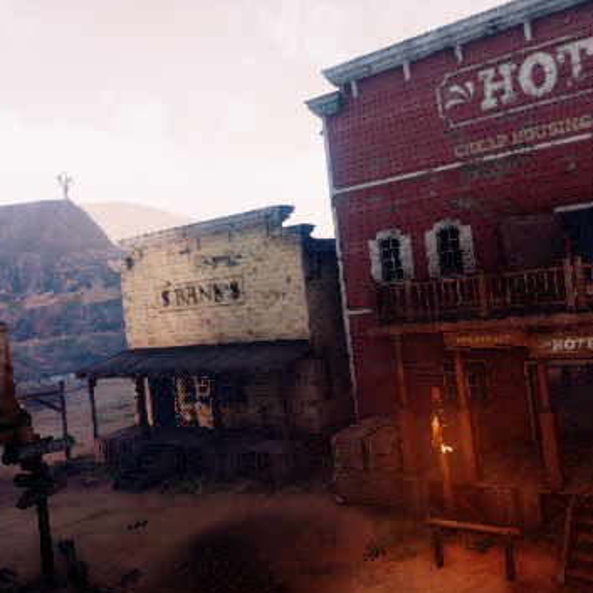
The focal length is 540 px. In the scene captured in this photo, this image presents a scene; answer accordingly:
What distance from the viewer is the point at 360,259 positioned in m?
17.3

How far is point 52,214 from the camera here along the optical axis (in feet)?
253

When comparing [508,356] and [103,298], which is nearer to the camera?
[508,356]

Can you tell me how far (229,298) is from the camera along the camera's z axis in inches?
828

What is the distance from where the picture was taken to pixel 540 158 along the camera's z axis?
43.6 ft

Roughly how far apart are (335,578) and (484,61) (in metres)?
13.4

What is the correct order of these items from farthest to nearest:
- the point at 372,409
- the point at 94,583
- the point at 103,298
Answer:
the point at 103,298
the point at 372,409
the point at 94,583

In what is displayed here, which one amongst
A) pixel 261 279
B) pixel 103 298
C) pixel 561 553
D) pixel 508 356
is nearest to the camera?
pixel 561 553

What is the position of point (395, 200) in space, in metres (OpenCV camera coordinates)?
(3.13, -3.00, 16.24)

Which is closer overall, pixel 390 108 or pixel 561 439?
pixel 561 439

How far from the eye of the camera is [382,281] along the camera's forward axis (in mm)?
16711

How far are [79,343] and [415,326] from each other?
45674 mm

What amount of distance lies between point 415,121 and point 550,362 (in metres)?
7.98

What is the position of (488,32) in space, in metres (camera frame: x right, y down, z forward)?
(5.29, -7.32, 13.79)

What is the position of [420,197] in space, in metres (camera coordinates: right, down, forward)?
(3.79, -3.02, 15.67)

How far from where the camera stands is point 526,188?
1360cm

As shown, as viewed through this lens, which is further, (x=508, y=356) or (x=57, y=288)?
(x=57, y=288)

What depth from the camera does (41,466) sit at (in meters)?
13.3

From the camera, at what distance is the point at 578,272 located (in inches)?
400

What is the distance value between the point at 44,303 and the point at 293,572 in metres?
53.1

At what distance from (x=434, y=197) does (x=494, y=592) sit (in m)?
10.1

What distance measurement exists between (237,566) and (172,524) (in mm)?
3720

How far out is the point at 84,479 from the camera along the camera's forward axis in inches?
854
